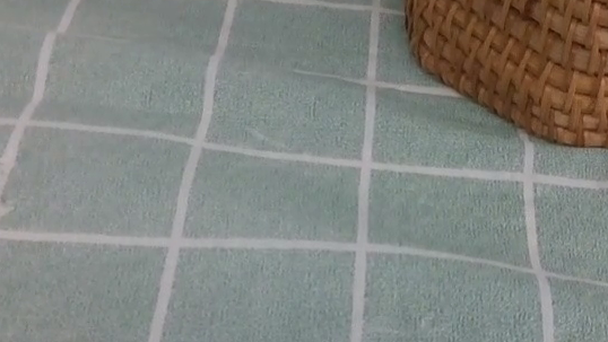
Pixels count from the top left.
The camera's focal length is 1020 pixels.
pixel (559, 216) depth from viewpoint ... 28 centimeters.
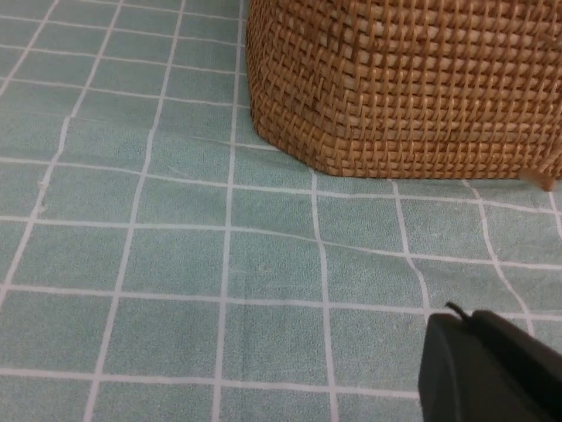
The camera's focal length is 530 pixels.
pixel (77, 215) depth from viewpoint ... 25 centimeters.
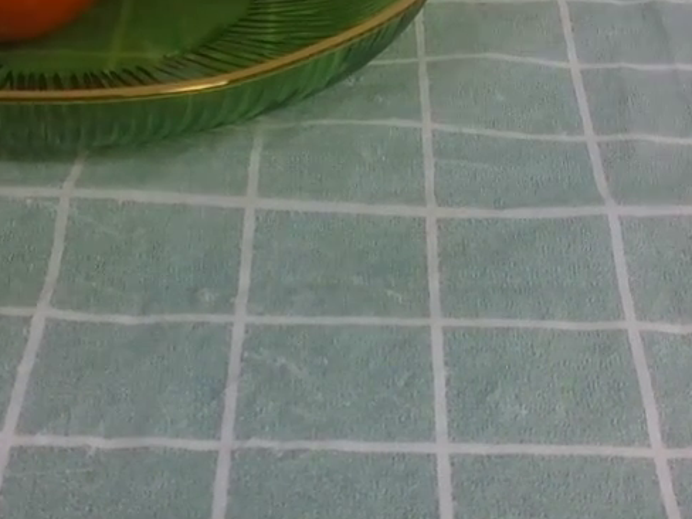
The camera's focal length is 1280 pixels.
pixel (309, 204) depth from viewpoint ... 34 centimeters.
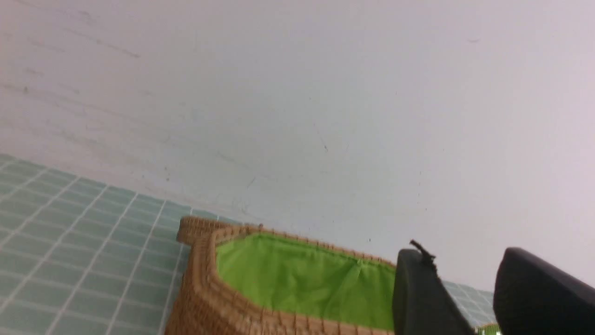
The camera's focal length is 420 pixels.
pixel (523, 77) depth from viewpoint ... 74 centimeters.
